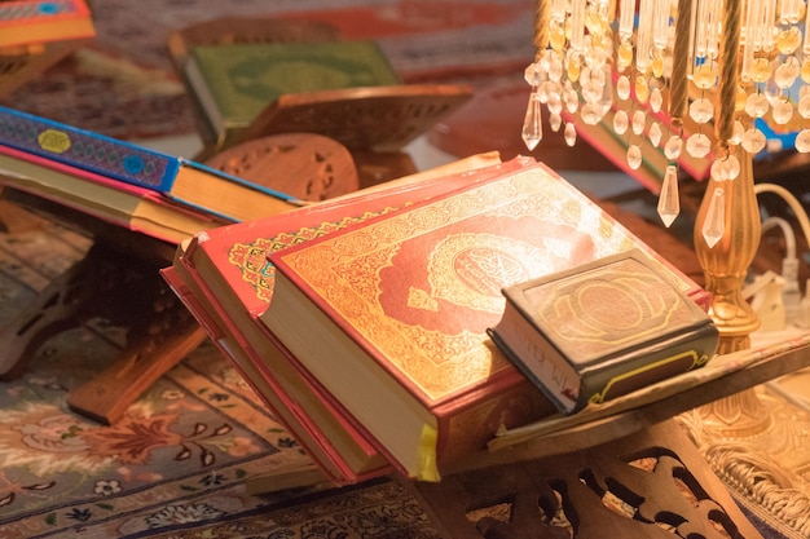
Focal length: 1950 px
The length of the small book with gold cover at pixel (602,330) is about 15 centimeters.
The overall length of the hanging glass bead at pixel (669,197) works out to 4 centimeters.
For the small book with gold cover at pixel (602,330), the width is 9 centimeters.
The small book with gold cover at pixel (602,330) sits 128 centimeters from the camera.
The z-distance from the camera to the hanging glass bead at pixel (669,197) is 137 centimeters.
